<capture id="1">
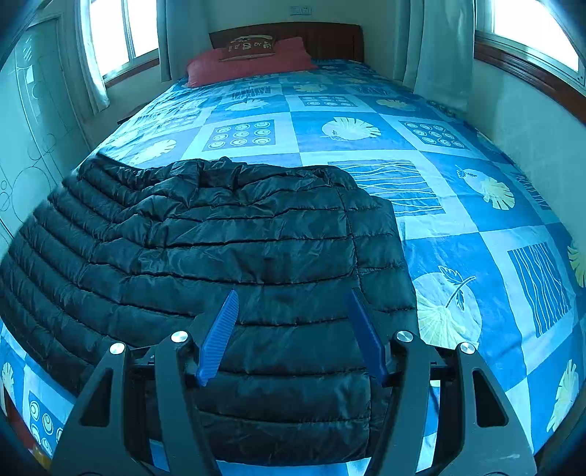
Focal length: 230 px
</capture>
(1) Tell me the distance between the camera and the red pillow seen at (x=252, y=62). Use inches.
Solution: approximately 40.7 inches
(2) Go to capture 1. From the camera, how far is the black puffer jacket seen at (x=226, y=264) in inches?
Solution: approximately 7.6 inches
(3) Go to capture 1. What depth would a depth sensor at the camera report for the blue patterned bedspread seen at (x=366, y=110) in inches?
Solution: approximately 21.7 inches
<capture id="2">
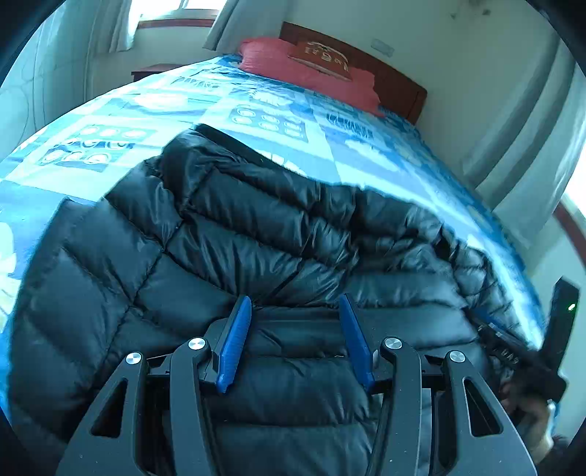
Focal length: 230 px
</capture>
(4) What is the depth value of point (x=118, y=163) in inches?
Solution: approximately 6.8 inches
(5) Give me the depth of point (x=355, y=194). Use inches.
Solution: approximately 6.2 inches
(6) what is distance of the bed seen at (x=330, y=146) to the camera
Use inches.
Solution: approximately 15.6 inches
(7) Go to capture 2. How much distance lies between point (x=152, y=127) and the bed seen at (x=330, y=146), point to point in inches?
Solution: approximately 12.3 inches
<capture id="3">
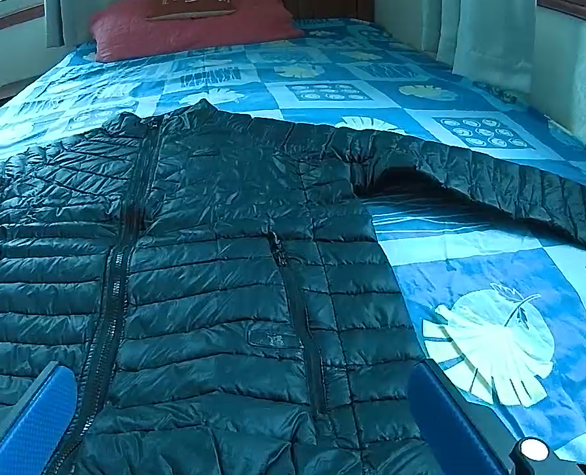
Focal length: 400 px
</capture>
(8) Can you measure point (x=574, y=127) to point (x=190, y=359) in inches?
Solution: approximately 33.8 inches
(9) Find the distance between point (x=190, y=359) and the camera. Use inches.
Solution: approximately 10.6 inches
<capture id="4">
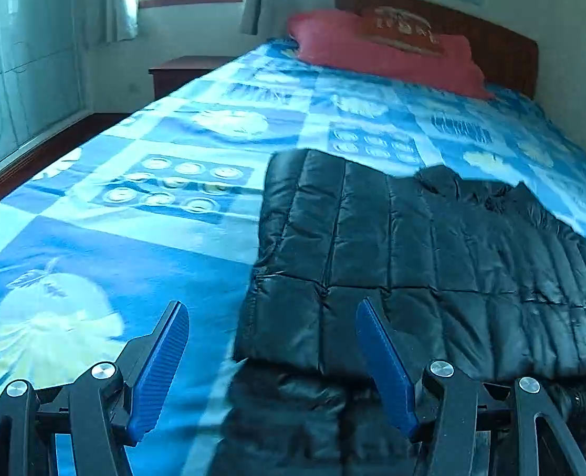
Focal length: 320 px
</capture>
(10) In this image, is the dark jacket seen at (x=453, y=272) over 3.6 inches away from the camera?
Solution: yes
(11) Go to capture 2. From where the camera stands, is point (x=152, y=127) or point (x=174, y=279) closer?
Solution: point (x=174, y=279)
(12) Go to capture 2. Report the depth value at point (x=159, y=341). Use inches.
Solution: approximately 3.6 inches
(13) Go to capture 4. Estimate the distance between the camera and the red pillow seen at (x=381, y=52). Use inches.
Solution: approximately 40.4 inches
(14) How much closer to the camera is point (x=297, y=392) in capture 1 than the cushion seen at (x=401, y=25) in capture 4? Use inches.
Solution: 35.1 inches
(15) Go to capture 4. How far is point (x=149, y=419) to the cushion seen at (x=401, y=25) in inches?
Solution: approximately 54.2 inches
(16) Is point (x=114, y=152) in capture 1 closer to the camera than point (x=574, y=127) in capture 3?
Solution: yes
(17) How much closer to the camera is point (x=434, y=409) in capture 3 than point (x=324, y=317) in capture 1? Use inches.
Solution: 2.6 inches
